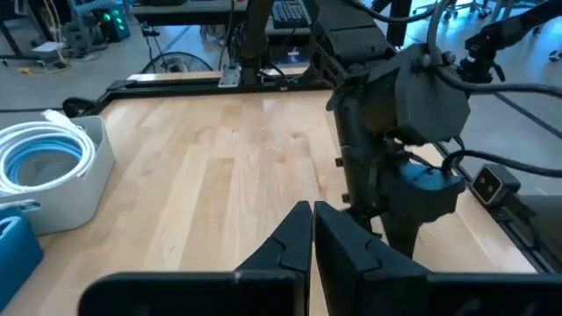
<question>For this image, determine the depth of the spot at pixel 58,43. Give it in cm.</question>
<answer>Roughly 377.3 centimeters.</answer>
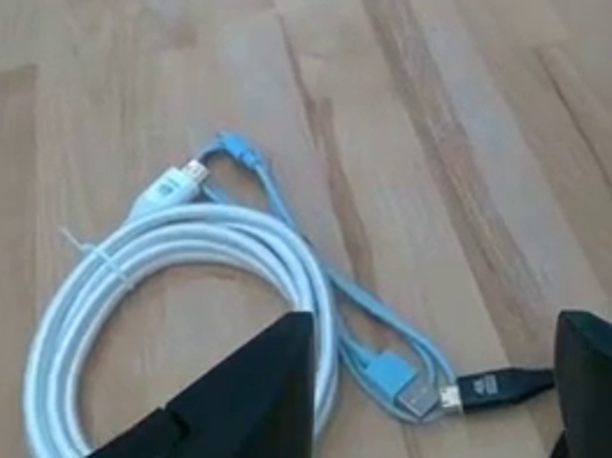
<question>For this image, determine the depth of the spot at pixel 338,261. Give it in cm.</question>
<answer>Roughly 32.9 centimeters.</answer>
